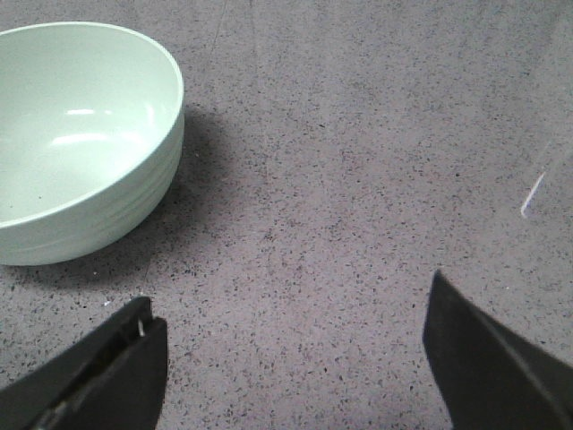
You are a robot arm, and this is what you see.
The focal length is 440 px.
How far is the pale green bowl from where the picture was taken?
around 37.4 cm
